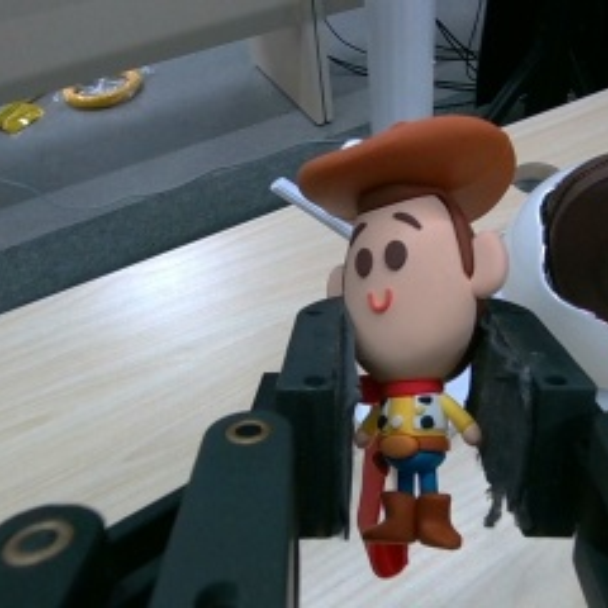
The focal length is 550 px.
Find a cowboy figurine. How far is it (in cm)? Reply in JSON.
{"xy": [409, 183], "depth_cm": 9.7}
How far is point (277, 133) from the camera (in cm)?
181.8
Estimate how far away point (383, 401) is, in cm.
9.8
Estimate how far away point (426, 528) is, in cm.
8.8
